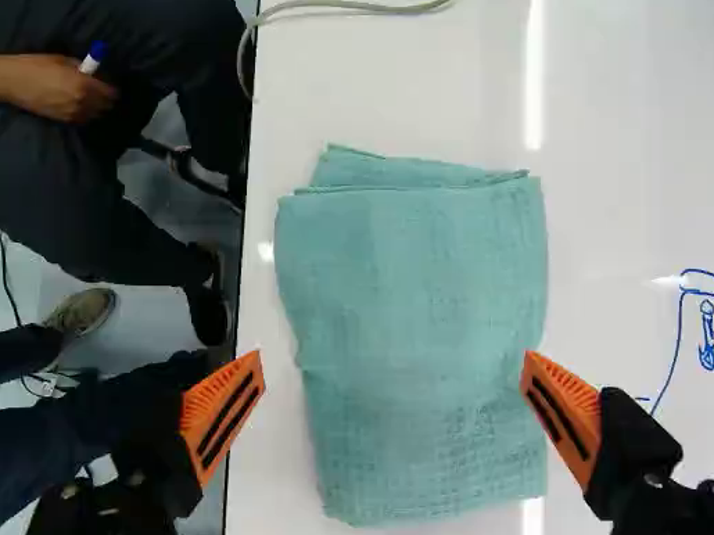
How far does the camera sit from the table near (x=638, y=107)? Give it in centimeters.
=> 25.2 centimetres.
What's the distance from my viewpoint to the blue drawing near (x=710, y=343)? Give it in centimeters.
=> 22.3 centimetres.
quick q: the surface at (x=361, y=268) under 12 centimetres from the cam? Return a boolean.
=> False
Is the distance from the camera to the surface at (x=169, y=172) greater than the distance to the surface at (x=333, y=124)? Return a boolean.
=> True
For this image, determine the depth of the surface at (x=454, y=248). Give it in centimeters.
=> 22.6 centimetres.
